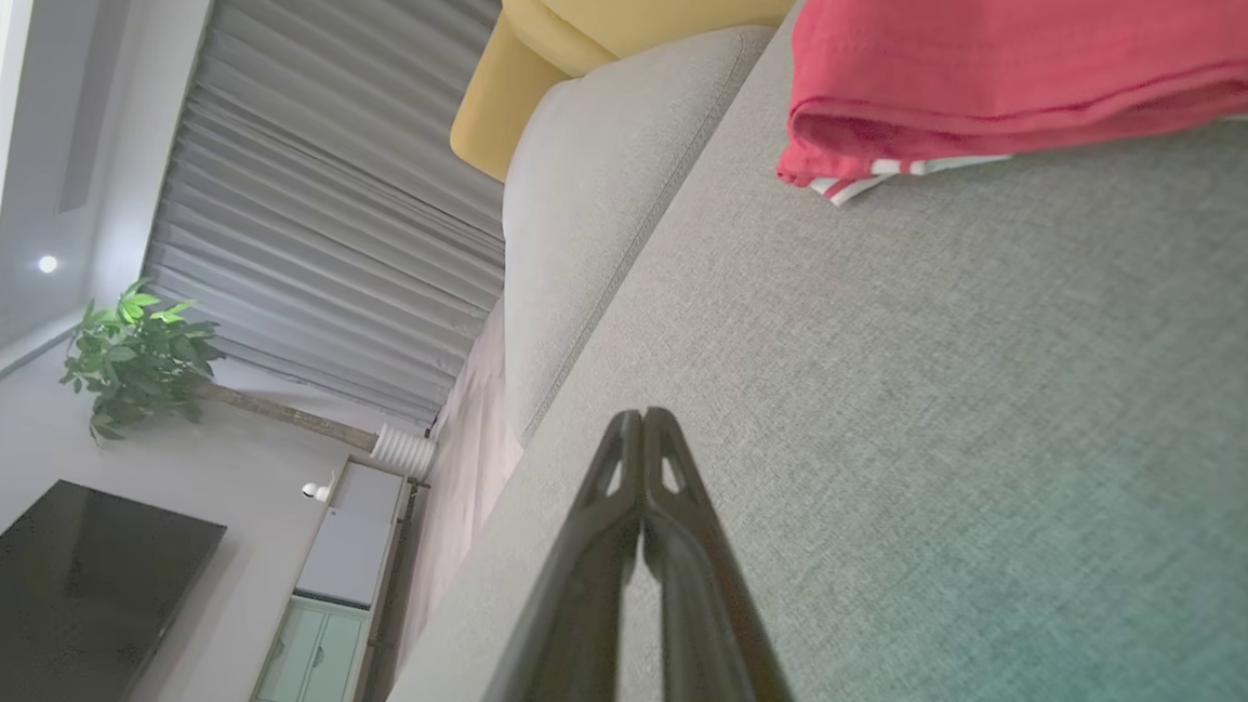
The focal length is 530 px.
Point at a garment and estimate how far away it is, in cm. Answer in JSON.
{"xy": [979, 52], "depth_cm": 12.7}
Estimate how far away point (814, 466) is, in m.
0.163
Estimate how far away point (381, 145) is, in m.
3.073
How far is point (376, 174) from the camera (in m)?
3.146
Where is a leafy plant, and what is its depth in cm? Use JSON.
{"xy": [138, 360], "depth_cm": 261.1}
